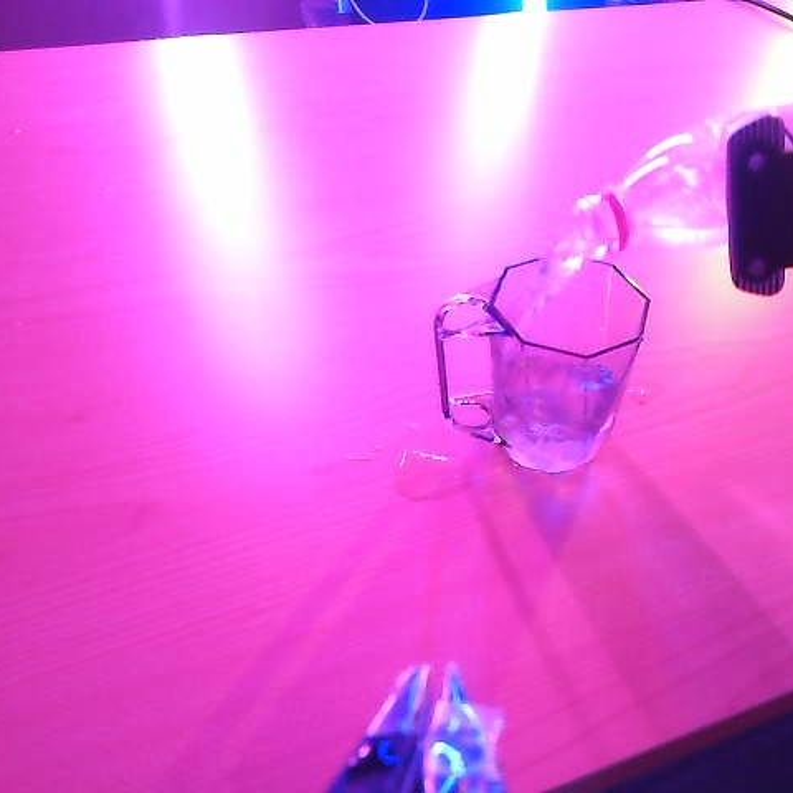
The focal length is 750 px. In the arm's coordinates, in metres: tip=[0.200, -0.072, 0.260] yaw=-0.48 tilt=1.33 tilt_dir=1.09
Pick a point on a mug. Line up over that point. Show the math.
Mug: at (555, 385)
Spot straight below the gripper: below the picture
Gap right in the picture ≈ 0.034 m
Gap up in the picture ≈ 0.233 m
Picture right, in the arm's axes = (cos(yaw), sin(yaw)) = (cos(-0.48), sin(-0.48)) = (0.887, -0.462)
Picture up, in the arm's axes = (-sin(yaw), cos(yaw)) = (0.462, 0.887)
Move = gap right × picture right + gap up × picture up = 0.034 × (0.887, -0.462) + 0.233 × (0.462, 0.887) = (0.138, 0.191) m
Target = tip + move = (0.200, -0.072) + (0.138, 0.191) = (0.338, 0.119) m
Length of the move = √(0.138² + 0.191²) = 0.236 m
Lined up already (within 0.02 m)? 0.236 ≥ 0.02, so no
